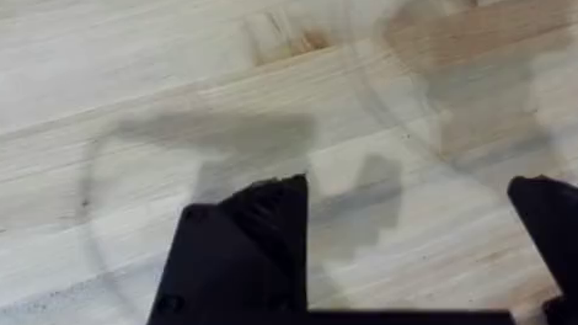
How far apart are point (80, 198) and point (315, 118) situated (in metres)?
0.219

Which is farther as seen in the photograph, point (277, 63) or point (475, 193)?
point (475, 193)

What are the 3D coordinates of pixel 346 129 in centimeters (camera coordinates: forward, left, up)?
(42.9, -5.5, 3.1)

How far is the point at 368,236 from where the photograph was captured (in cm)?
43.5

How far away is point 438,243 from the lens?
447mm

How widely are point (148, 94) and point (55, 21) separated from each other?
0.314 feet

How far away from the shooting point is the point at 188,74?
0.406 m

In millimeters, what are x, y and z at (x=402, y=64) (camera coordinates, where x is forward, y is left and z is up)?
(437, -113, 97)

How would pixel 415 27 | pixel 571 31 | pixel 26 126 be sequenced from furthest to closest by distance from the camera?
pixel 571 31, pixel 415 27, pixel 26 126

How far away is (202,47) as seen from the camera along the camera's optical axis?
40.7 cm

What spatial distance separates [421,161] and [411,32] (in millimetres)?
129

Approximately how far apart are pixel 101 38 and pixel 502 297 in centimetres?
46.2

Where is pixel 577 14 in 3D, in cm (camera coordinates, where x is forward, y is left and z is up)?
(46.6, -31.1, 16.0)

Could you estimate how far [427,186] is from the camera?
17.47 inches

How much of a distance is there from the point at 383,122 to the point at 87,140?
0.270 m

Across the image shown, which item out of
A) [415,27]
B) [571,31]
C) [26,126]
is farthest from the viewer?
[571,31]

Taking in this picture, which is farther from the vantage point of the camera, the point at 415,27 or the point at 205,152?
the point at 415,27

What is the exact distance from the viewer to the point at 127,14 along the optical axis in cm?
39.6

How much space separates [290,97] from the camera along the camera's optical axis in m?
0.420

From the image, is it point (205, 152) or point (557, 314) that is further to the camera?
point (557, 314)

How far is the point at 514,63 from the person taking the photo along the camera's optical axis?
17.96 inches

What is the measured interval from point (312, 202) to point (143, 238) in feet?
0.511

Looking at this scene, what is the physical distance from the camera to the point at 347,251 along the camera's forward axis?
43.3 centimetres
